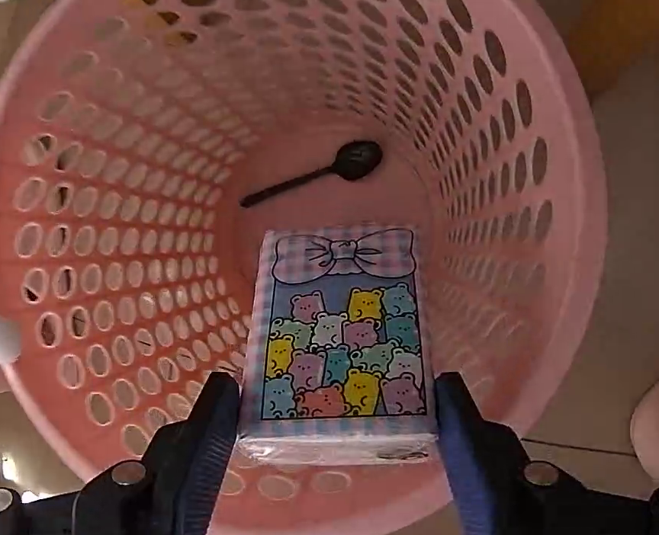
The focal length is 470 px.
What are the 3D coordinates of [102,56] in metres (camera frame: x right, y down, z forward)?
(-0.107, -0.099, 0.186)

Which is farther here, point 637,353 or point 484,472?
point 637,353

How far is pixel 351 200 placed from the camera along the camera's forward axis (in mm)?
346

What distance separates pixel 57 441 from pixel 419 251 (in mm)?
156

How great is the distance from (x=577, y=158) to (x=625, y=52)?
0.202 m

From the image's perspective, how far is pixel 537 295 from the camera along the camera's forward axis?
143mm

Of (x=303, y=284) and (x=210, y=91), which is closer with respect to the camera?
(x=303, y=284)

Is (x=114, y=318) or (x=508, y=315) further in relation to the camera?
(x=114, y=318)

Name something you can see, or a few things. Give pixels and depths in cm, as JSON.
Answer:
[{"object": "tissue pack", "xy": [337, 342], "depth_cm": 12.5}, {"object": "black plastic spoon", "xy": [356, 160], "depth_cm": 33.8}]

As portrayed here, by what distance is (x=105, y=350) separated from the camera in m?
0.208

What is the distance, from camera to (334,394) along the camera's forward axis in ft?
0.381

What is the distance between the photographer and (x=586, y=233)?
0.120 metres

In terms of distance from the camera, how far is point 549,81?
125mm

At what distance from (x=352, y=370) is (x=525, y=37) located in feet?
0.375

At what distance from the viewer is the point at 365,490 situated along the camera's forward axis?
0.150 meters

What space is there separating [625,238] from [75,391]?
0.372 meters

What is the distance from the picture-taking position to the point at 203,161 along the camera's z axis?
0.308m

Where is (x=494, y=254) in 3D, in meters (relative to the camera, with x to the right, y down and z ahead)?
(0.073, -0.005, 0.199)
